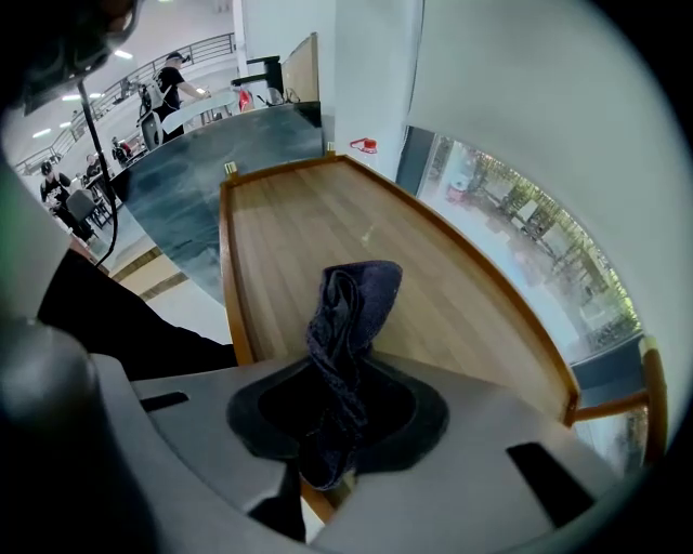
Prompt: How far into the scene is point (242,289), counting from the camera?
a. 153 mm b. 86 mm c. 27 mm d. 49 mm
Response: a.

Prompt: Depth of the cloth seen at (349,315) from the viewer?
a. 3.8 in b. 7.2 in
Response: a.

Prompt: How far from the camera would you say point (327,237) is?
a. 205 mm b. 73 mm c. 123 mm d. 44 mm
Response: a.

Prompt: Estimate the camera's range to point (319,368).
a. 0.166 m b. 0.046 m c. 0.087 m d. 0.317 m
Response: c.

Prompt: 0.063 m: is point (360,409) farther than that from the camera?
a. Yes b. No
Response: a.

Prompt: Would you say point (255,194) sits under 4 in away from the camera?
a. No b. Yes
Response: a.

